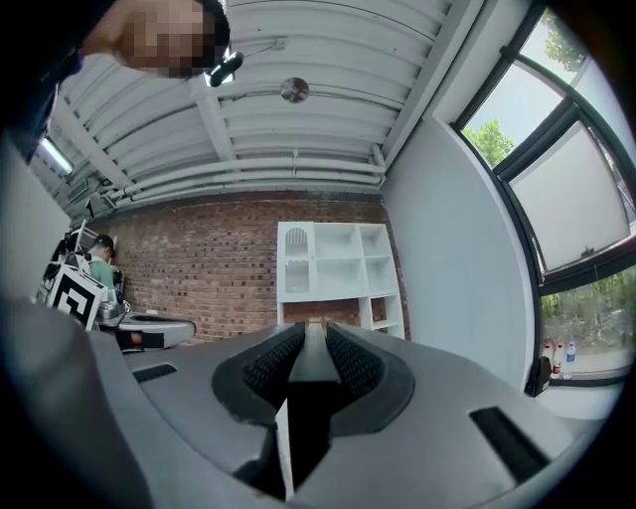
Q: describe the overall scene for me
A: It's a fisheye view of a room with a brick back wall, a white ceiling with beams and pipes, and large dark-framed windows on the right. A white shelf unit stands against the bricks, and a person in green is off to the left near some equipment. Another person with a blurred face leans in at the top left, and the gripper fills the bottom.
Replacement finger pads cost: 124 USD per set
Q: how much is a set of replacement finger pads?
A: A set of replacement finger pads costs 124 USD.
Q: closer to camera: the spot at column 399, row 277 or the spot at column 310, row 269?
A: spot at column 310, row 269
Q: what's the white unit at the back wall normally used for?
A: Storing or displaying things
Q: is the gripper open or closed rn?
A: Looks closed or nearly closed
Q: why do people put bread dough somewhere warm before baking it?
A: Warmth makes the yeast more active, so the dough rises faster.
